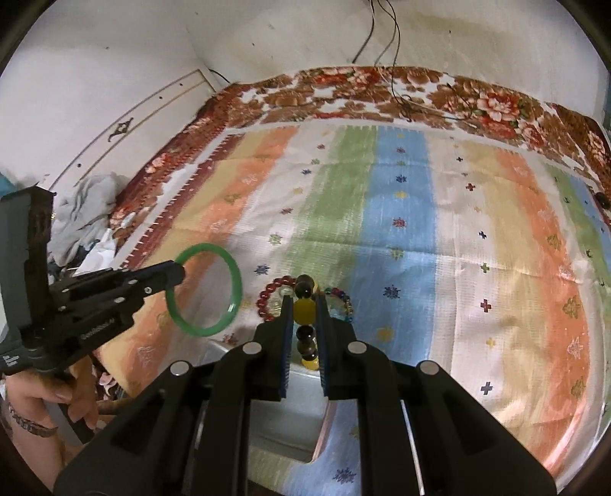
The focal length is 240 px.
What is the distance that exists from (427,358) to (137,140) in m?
1.151

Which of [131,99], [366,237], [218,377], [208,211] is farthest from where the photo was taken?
[131,99]

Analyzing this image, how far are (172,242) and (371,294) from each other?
0.396 metres

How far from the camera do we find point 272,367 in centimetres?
6.9

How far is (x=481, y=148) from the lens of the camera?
43.6 cm

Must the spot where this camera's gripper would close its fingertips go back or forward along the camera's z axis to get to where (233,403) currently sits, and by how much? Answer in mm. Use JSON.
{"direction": "back", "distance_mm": 80}

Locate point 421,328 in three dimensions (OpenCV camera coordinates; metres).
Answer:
(0.140, 0.099, 0.248)

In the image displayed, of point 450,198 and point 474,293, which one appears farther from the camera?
point 450,198

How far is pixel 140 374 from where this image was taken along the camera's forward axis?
0.261 metres

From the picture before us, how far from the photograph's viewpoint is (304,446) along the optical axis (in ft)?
0.618

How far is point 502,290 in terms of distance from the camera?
0.795ft

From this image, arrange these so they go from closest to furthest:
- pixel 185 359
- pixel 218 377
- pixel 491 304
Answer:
pixel 218 377
pixel 491 304
pixel 185 359

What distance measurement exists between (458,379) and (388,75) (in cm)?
98.1

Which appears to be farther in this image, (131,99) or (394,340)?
(131,99)

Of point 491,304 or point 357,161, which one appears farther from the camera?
point 357,161

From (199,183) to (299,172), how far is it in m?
0.272

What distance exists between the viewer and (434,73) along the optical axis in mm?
612

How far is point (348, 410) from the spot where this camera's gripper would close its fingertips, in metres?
0.170

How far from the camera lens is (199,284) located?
13.82 inches

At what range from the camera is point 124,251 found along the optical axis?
17.58 inches

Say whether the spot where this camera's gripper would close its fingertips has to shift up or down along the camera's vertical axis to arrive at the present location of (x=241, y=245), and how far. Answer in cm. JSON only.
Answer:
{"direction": "up", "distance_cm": 3.9}

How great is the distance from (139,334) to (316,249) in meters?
0.337

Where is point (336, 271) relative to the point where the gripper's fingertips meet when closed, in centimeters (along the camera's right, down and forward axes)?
(4.3, -0.3, 19.5)

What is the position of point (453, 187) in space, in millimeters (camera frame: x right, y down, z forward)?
(281, -114, 372)

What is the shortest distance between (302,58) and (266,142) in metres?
0.621

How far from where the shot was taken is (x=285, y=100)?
76.5 centimetres

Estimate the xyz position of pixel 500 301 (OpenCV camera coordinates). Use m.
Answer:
(0.272, 0.076, 0.235)
